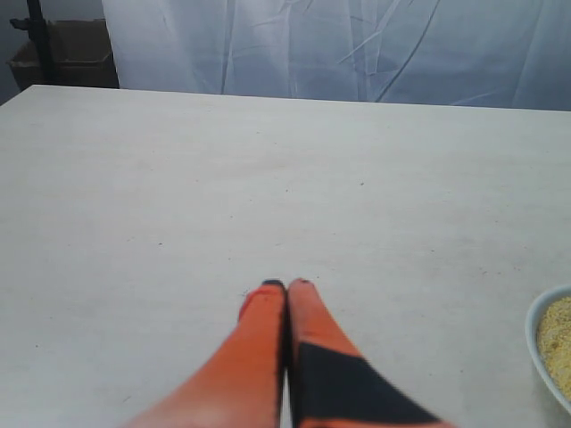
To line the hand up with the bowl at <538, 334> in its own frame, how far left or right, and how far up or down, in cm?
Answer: Right: 16.6 centimetres, then down: 11.8 centimetres.
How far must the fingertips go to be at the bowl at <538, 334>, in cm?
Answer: Approximately 24.7 centimetres.
